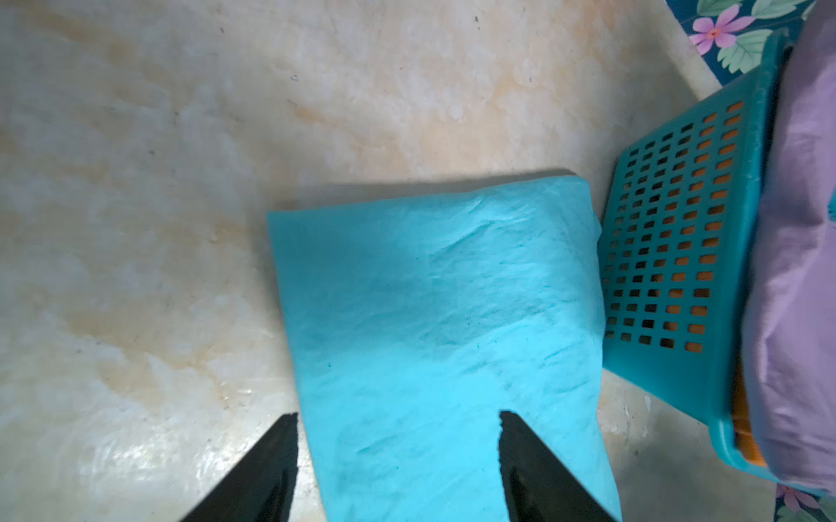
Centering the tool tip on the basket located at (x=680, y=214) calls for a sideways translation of 19.3 cm to the right.
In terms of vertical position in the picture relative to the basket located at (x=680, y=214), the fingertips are further down.
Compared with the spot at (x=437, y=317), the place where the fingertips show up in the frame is lower.
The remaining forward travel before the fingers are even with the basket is 13.5 cm.
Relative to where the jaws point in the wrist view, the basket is 2.3 cm up.
